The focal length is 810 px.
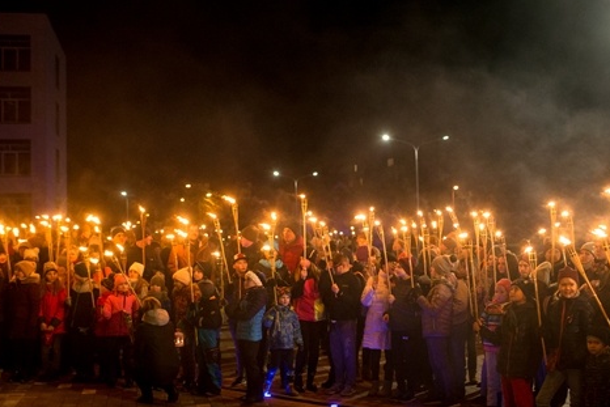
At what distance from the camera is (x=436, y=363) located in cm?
1151

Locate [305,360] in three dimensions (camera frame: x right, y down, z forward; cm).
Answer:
(1, 258, 1328)

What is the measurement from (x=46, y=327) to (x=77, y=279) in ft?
3.05

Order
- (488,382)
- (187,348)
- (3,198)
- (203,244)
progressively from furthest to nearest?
(3,198), (203,244), (187,348), (488,382)

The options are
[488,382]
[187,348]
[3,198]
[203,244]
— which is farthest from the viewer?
[3,198]

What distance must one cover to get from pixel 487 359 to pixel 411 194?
4878cm

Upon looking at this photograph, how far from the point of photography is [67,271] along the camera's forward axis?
14.2 metres

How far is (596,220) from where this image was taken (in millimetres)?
34185

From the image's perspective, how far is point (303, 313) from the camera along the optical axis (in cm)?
1308

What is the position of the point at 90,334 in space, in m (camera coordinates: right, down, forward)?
(-3.54, 2.17, 13.67)

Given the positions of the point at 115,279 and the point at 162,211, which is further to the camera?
the point at 162,211

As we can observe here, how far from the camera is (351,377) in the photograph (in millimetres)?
12687

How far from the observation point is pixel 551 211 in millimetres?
10229

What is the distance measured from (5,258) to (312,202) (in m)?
49.7

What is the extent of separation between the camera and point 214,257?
655 inches

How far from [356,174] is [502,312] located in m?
57.7

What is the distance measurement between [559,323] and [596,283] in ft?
7.99

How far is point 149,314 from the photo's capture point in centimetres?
1185

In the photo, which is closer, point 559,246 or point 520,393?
point 520,393

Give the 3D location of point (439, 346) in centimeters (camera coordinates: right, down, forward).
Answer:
(192, 204, 1143)

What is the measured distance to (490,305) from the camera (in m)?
10.5

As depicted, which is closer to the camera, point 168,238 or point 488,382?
point 488,382

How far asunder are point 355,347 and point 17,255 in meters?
7.90
